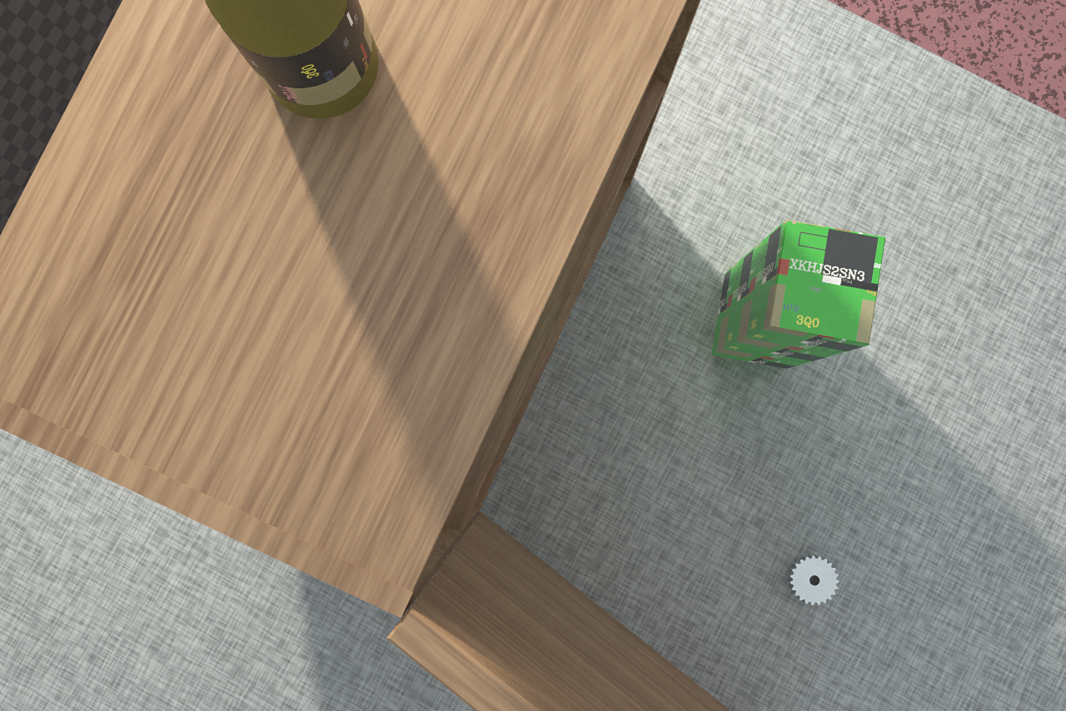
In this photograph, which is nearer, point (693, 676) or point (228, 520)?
point (228, 520)

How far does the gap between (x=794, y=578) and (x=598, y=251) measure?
0.320m

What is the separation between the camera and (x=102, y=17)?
1.184 meters

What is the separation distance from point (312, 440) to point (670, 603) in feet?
1.720

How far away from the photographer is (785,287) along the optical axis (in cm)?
61.7

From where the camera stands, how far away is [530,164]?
13.86 inches

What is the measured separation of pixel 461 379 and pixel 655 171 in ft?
1.740

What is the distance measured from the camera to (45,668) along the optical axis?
31.13 inches

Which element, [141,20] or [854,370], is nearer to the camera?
[141,20]

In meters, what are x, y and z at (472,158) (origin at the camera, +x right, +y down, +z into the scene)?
(-0.022, -0.073, 0.352)

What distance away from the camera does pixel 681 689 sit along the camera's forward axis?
0.678 m

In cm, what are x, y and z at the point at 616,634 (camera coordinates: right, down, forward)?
(6.2, 20.6, 69.7)

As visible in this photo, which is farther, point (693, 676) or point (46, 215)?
point (693, 676)

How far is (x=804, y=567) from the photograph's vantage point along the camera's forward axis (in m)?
0.786

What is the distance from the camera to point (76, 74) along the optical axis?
119.2cm

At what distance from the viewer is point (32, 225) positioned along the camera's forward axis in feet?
1.148

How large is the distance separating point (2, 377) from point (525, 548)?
0.502m
